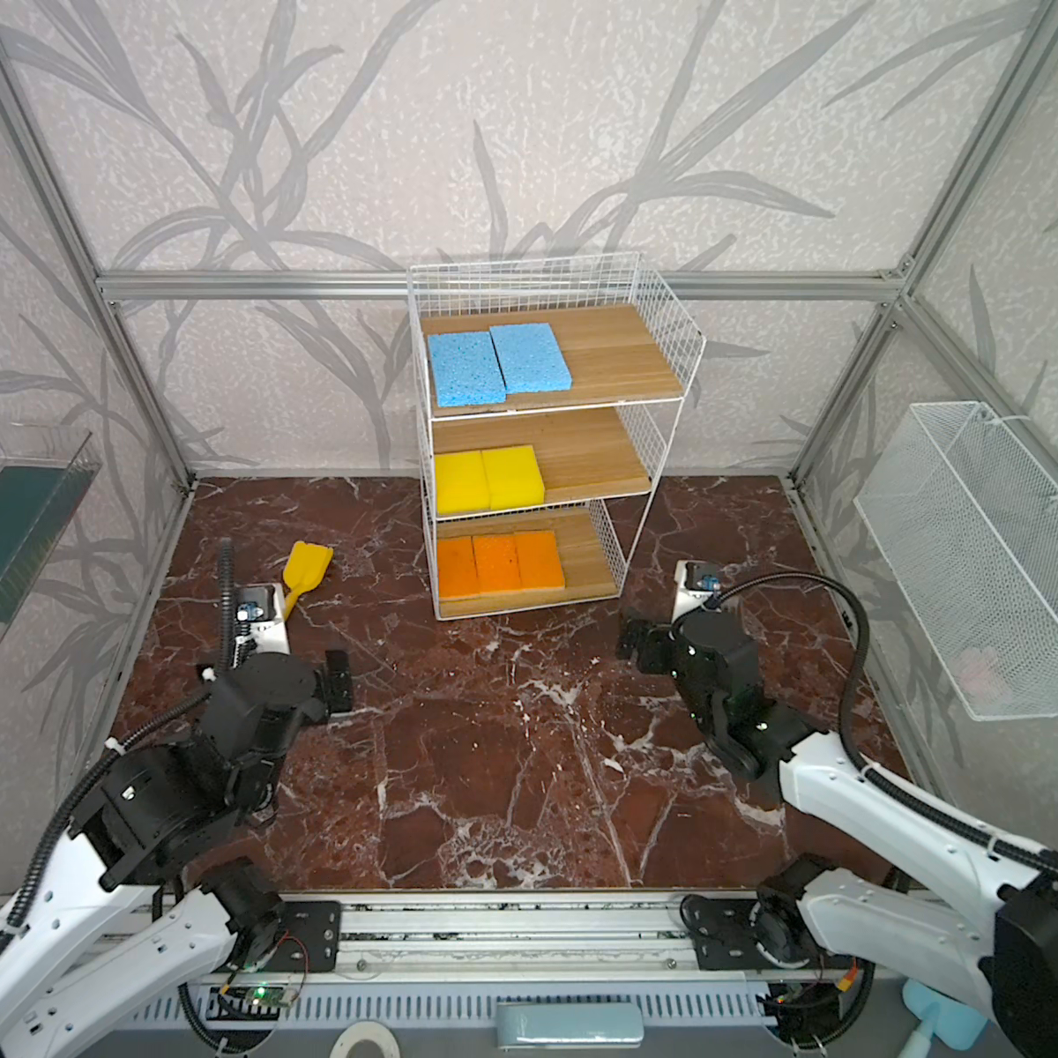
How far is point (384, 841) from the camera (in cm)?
82.7
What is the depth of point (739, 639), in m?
0.62
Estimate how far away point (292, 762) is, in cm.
88.8
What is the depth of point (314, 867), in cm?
80.7
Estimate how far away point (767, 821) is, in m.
0.84
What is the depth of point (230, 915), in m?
0.64
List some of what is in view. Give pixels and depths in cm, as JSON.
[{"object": "beige orange scrub sponge", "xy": [466, 564], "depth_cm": 106.8}, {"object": "white wire wooden shelf", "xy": [552, 390], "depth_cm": 74.4}]
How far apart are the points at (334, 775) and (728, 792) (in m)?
0.53
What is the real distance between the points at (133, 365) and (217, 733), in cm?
79.6
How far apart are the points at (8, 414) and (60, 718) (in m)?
0.42
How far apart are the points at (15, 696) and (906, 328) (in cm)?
134.5
